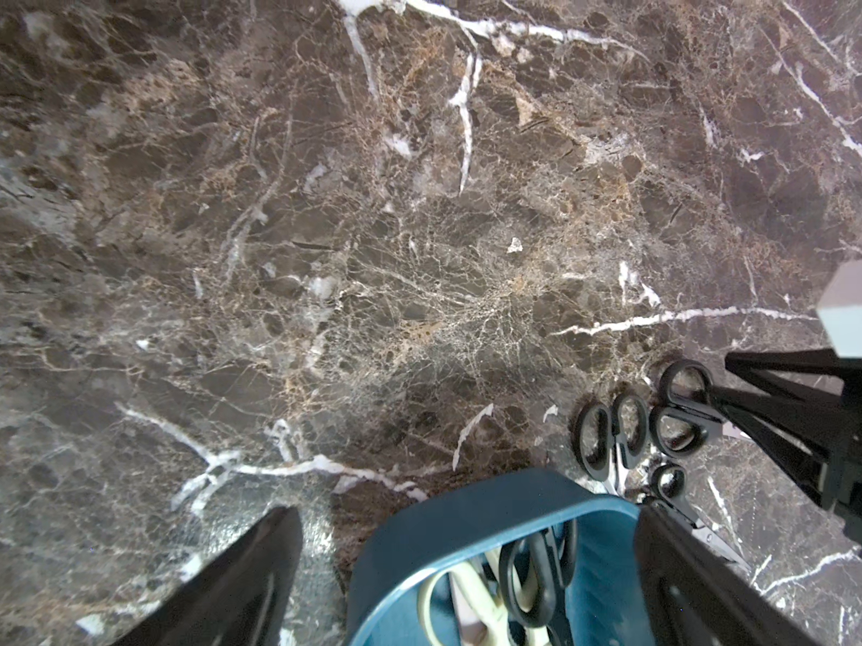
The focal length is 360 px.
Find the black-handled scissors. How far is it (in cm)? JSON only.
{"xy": [619, 445], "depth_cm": 25.1}
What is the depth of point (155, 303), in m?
0.159
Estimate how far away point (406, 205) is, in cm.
19.4
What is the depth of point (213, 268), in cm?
16.5
